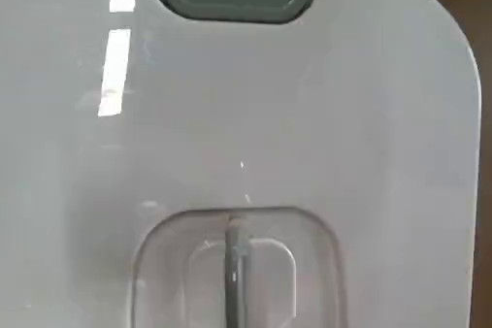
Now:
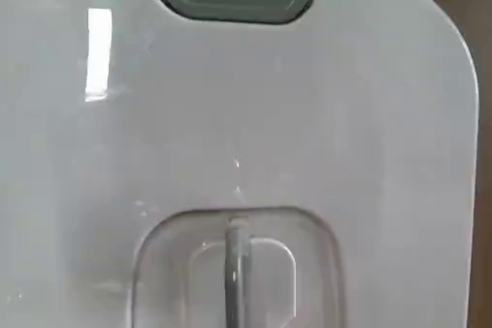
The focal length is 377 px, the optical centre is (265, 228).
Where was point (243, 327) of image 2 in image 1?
moved
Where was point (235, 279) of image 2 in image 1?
moved
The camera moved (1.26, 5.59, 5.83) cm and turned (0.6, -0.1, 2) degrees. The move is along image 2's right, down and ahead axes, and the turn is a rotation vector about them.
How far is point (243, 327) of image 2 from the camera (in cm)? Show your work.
Same point in image 1: it moved, so can't triangulate
Depth by eye ~ 16.0 cm
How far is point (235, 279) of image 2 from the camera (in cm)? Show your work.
Same point in image 1: it moved, so can't triangulate
Depth by eye ~ 16.4 cm
